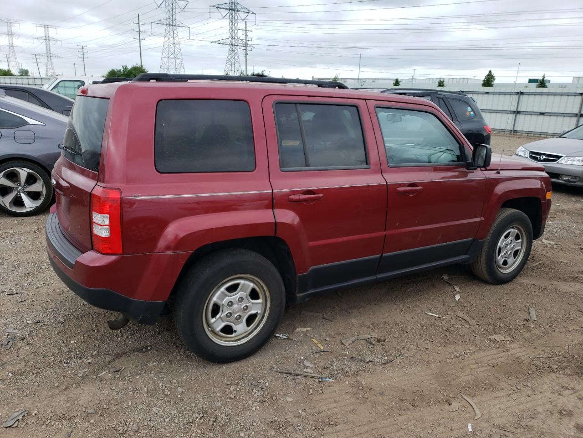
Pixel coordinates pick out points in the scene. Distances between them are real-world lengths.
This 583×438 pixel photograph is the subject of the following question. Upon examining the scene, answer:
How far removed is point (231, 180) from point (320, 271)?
1.00m

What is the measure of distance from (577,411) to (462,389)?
67 cm

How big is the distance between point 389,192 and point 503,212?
1.62 meters

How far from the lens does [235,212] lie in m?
2.80

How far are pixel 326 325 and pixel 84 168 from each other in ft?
7.19

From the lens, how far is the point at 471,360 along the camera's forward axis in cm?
327

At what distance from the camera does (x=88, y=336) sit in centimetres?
338

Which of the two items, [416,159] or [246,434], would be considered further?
[416,159]

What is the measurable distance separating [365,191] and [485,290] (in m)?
2.04

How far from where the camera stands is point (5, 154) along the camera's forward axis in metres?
5.87

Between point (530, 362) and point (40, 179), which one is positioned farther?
point (40, 179)

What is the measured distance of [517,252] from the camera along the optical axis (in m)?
4.65

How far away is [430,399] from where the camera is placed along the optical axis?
9.30 ft

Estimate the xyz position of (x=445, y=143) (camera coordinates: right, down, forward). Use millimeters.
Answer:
(1375, -676, 3945)

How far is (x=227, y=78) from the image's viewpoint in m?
3.18

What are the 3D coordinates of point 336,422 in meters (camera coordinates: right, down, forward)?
(0.27, 1.20, 2.61)

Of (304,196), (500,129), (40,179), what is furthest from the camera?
(500,129)

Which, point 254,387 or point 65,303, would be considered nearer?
point 254,387

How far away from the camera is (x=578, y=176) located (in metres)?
8.64

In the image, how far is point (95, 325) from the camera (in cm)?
353

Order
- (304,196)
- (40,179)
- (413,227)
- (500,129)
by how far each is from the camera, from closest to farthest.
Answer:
1. (304,196)
2. (413,227)
3. (40,179)
4. (500,129)

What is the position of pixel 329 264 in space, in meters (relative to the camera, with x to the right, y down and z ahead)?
(0.29, 0.35, 3.34)

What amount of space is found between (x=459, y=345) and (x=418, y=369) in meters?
0.53
